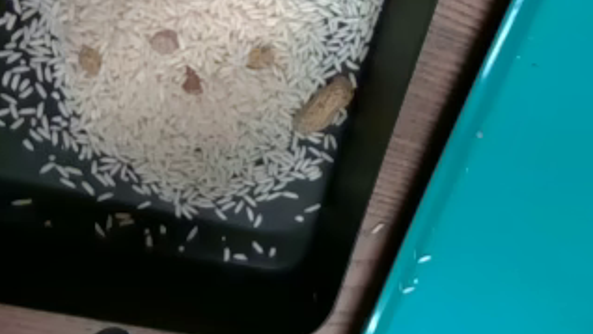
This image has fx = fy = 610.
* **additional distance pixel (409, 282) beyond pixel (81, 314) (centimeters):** 4.1
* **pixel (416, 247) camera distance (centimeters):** 26.7
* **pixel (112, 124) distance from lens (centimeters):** 24.5
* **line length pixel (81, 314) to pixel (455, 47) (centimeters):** 17.5
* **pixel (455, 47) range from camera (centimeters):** 24.0
